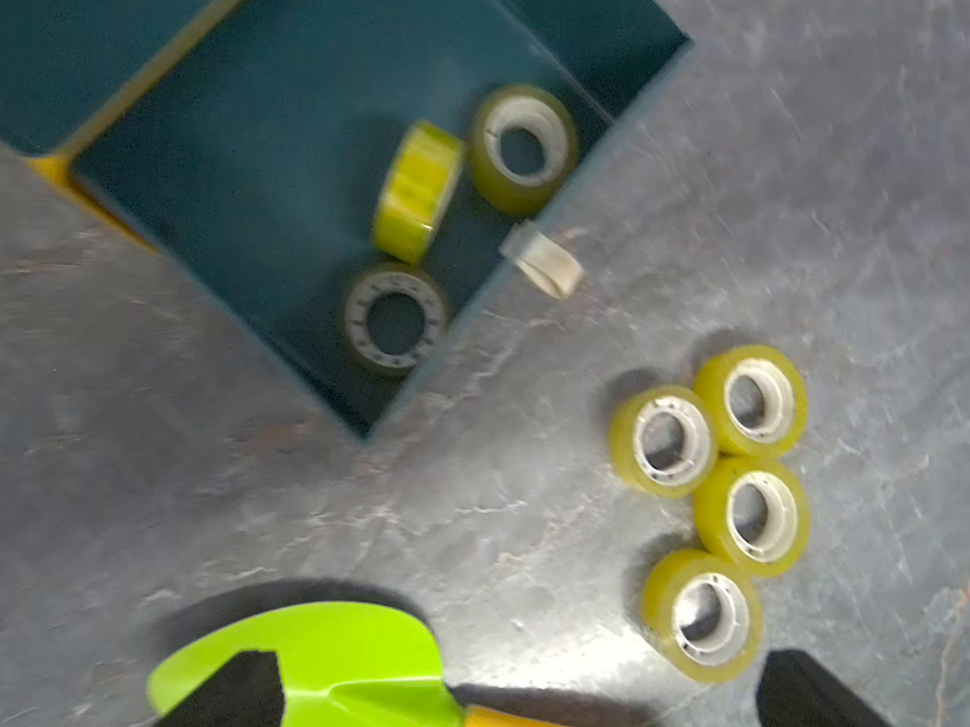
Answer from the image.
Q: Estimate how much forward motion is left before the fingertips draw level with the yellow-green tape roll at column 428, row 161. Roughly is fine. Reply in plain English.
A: That'd be 136 millimeters.
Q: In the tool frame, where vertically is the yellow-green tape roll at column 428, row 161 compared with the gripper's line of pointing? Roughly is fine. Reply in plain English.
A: Approximately 69 millimeters up.
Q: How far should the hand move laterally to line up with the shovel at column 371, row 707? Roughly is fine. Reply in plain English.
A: Estimate: 54 millimeters to the left.
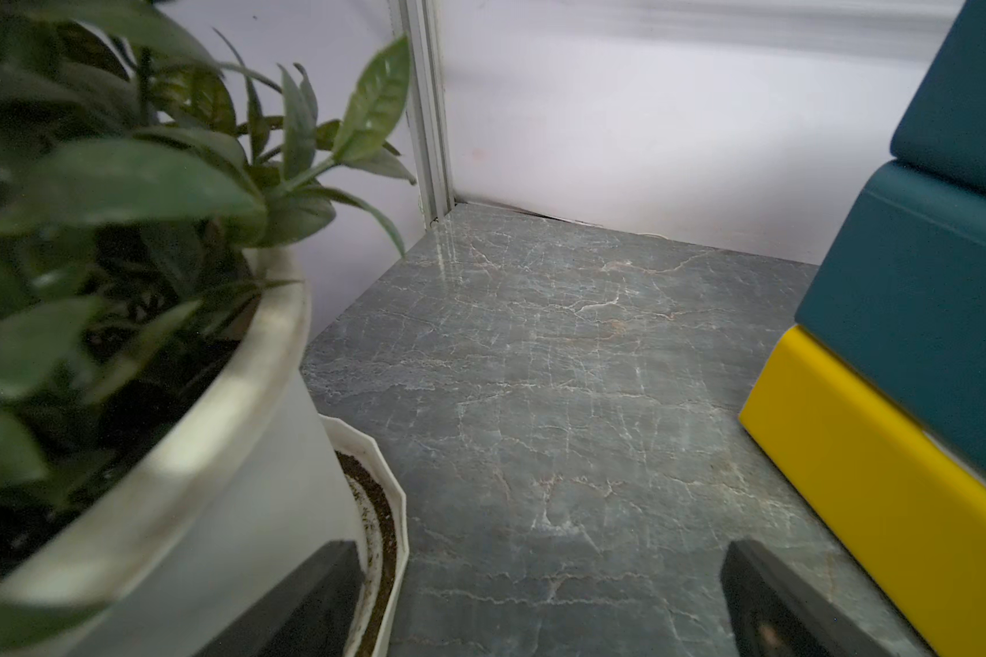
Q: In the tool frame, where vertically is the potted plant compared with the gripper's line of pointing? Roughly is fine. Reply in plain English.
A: Approximately 81 millimeters up.
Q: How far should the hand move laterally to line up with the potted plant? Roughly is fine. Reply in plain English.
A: Estimate: 44 millimeters to the left.
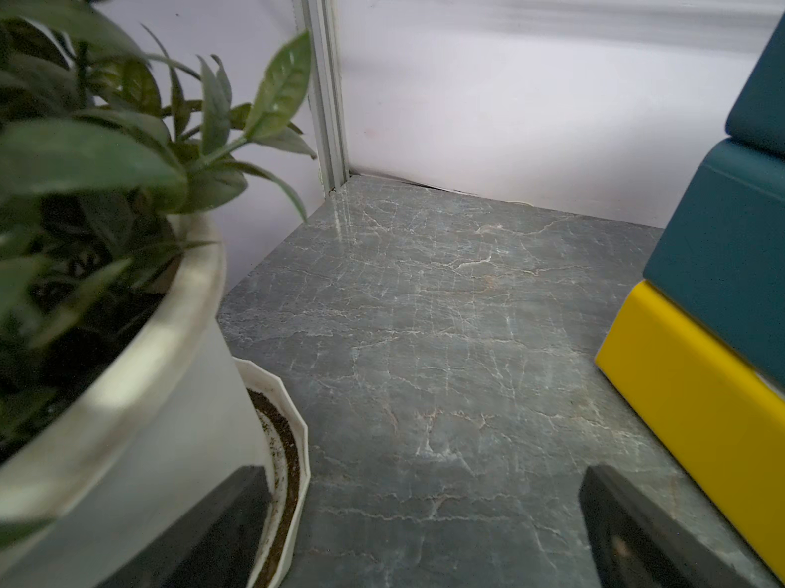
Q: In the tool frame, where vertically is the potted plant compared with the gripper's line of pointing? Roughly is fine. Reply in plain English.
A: Approximately 81 millimeters up.
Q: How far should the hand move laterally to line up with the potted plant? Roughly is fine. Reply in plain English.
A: Estimate: 44 millimeters to the left.
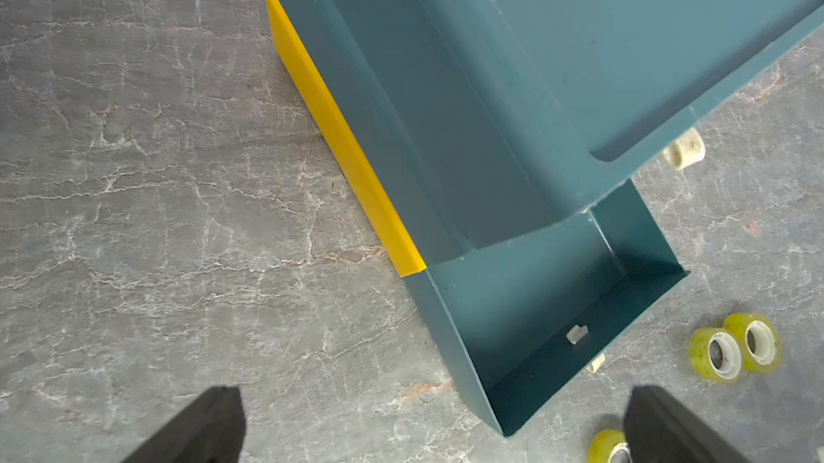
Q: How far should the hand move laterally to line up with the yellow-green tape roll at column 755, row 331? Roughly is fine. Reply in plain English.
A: Estimate: 308 millimeters to the right.
